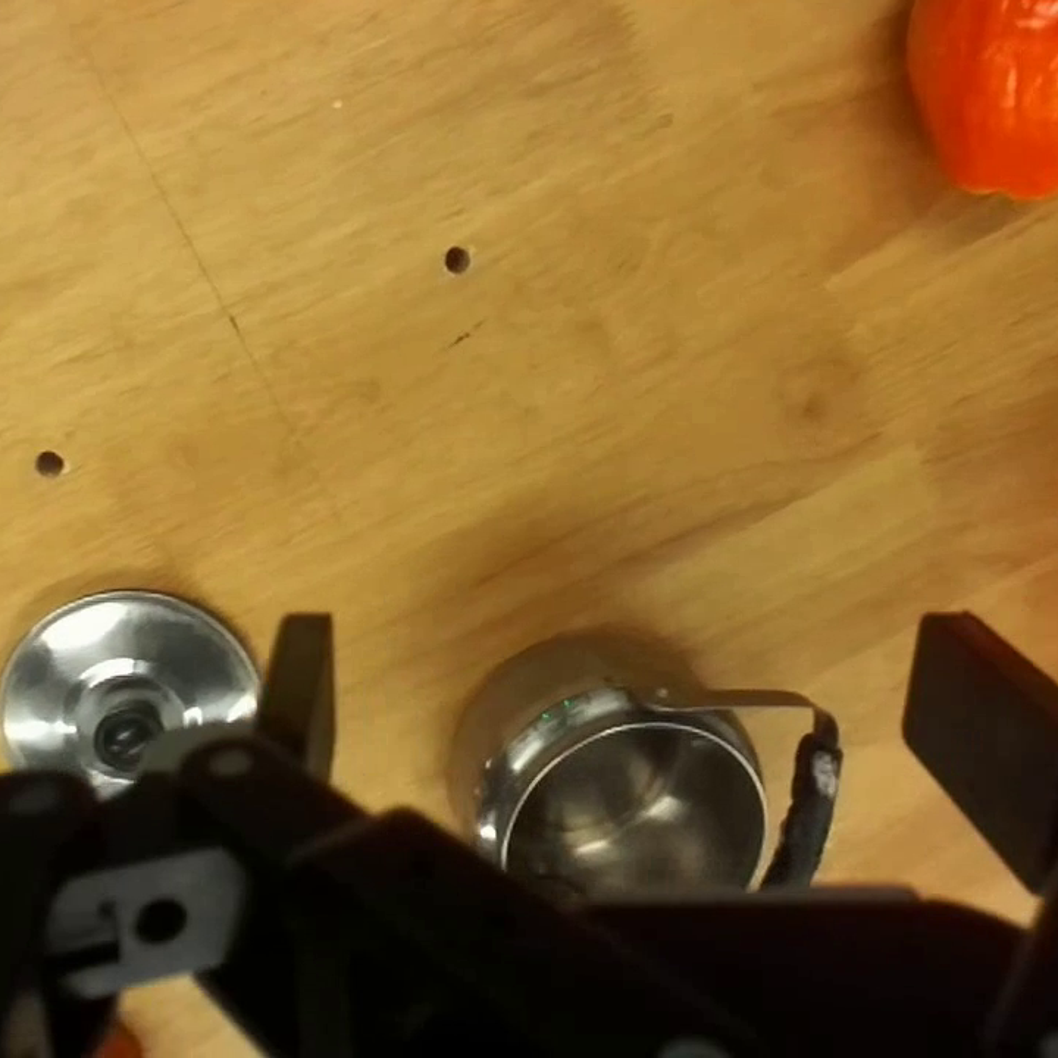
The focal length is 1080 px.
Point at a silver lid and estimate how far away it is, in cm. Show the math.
Position in the image: (130, 666)
Opposite edges: (4, 748), (223, 624)
Size in pixels = √((223 - 4)² + (748 - 624)²) = 252 px
True size ≈ 9.2 cm
Distance = focal length × true size / size in pixels = 1080 × 9.2 / 252 = 39.4 cm
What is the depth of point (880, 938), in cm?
9.1
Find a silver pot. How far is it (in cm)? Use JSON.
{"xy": [606, 788], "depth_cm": 44.5}
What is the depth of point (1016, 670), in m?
0.14
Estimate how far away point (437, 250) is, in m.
0.38
